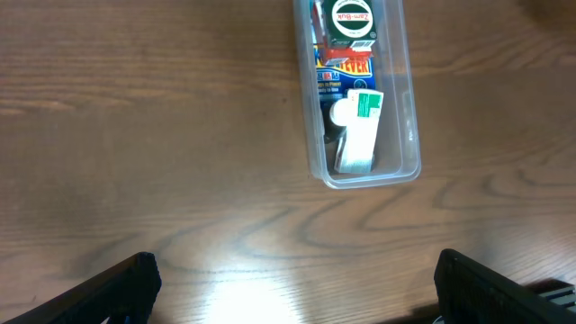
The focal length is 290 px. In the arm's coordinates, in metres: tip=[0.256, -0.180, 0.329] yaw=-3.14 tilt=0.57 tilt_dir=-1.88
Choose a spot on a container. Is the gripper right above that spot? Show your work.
Container: at (392, 126)
Where the gripper would land: (243, 203)
Gap right in the picture ≈ 0.204 m
Gap up in the picture ≈ 0.113 m
Picture right, in the arm's axes = (cos(yaw), sin(yaw)) = (cos(-3.14), sin(-3.14)) = (-1.000, -0.002)
Picture up, in the arm's axes = (-sin(yaw), cos(yaw)) = (0.002, -1.000)
Move = gap right × picture right + gap up × picture up = 0.204 × (-1.000, -0.002) + 0.113 × (0.002, -1.000) = (-0.204, -0.113) m
Target = tip + move = (0.256, -0.180) + (-0.204, -0.113) = (0.052, -0.293) m
Distance to move = √((-0.204)² + (-0.113)²) = 0.233 m
Lined up (within 0.02 m)? 0.233 ≥ 0.02, so no
